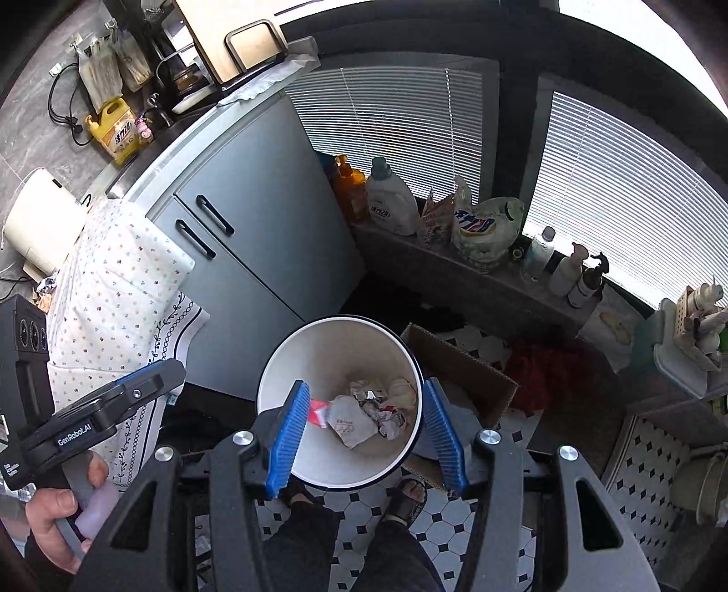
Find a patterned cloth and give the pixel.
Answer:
[118,296]

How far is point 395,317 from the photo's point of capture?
1.111 m

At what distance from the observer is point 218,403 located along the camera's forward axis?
0.721m

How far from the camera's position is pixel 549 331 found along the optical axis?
2.387 ft

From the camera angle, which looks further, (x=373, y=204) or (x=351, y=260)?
(x=351, y=260)

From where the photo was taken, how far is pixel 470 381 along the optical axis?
2.223 ft

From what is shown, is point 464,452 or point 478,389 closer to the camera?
point 464,452

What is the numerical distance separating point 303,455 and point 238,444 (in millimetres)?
371

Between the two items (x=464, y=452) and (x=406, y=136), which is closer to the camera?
(x=464, y=452)

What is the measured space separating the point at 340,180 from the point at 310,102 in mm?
270

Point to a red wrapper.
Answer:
(316, 413)

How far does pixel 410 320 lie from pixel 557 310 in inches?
22.79

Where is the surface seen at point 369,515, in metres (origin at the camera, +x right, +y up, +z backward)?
(0.022, -0.754, -0.839)

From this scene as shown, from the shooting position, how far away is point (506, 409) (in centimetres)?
51.0

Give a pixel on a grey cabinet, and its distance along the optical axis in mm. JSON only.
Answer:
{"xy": [254, 246], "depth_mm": 619}

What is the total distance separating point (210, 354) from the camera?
633mm

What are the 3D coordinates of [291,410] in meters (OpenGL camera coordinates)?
(-0.027, -0.036, -0.096)

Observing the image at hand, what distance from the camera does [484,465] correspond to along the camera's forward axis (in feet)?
0.217

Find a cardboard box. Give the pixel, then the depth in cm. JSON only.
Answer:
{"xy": [460, 369], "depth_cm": 66.4}

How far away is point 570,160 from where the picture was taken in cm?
38.7

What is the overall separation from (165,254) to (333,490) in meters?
0.459
